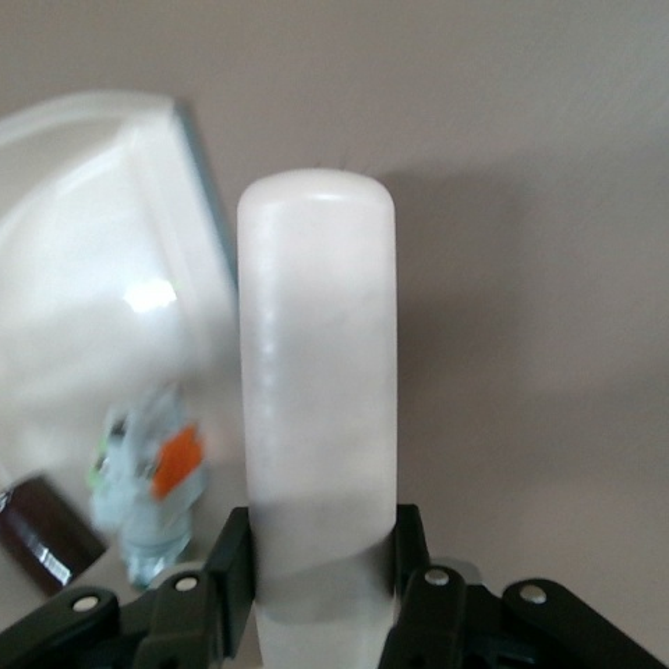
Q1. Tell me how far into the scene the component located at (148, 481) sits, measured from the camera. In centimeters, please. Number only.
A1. 22.1

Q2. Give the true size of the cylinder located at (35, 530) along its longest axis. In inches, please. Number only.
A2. 2.1

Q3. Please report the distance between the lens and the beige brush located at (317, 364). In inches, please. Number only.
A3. 5.2

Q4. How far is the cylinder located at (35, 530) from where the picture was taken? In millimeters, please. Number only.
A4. 253

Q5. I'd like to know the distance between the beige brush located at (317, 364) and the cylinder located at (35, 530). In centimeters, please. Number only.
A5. 20.7

